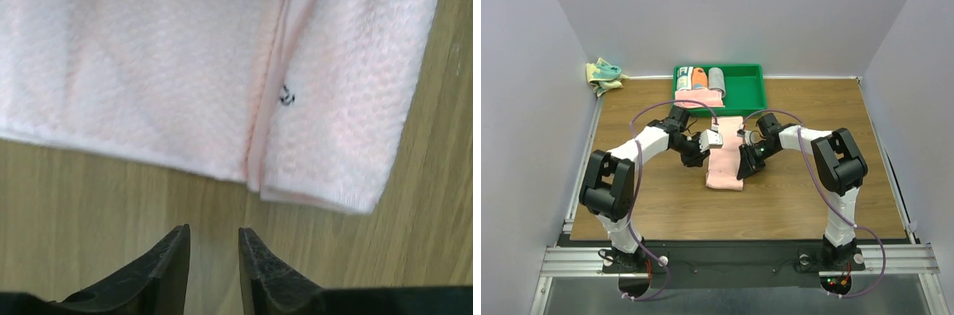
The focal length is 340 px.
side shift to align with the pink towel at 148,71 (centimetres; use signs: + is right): -3.5
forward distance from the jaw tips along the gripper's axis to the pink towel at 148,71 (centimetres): 7.8
